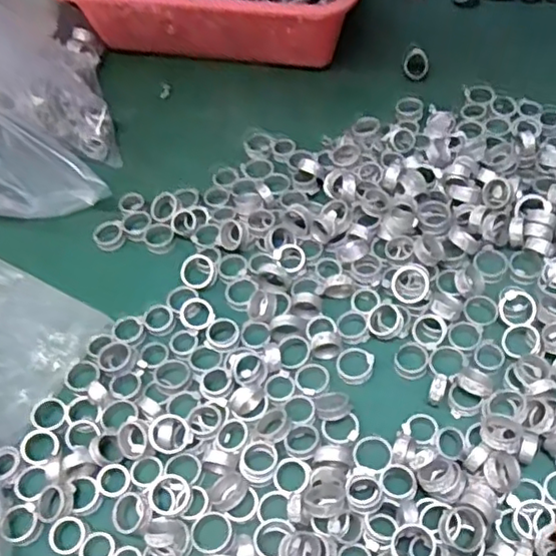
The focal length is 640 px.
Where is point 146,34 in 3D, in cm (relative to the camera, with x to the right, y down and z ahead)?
(-12.3, -22.7, 67.4)

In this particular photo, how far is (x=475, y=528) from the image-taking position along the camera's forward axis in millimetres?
367

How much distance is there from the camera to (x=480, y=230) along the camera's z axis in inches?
19.96

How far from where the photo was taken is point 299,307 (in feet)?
1.62

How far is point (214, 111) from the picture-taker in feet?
2.16

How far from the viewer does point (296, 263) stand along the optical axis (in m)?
0.52

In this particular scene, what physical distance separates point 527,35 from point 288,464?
0.52m

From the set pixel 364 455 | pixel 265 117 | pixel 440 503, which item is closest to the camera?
pixel 440 503

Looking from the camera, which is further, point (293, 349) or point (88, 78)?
point (88, 78)

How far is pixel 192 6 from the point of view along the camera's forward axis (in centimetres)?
67.0

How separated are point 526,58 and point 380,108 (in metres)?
0.16

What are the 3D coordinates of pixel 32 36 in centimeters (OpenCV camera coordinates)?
(-22.7, -21.9, 66.6)

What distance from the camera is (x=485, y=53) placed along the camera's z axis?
0.66 metres

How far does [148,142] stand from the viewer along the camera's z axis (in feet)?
2.11

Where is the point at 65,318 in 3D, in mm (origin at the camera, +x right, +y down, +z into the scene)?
(-161, 34, 504)

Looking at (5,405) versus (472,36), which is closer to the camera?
(5,405)

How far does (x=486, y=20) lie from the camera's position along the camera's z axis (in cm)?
69.9

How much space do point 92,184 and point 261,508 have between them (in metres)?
0.31

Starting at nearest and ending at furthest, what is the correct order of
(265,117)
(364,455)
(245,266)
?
(364,455), (245,266), (265,117)

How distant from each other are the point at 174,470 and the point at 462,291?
0.25 meters

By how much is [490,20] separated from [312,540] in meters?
0.57

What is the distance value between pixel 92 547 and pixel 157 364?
0.14 meters

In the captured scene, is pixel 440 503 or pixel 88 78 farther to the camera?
pixel 88 78
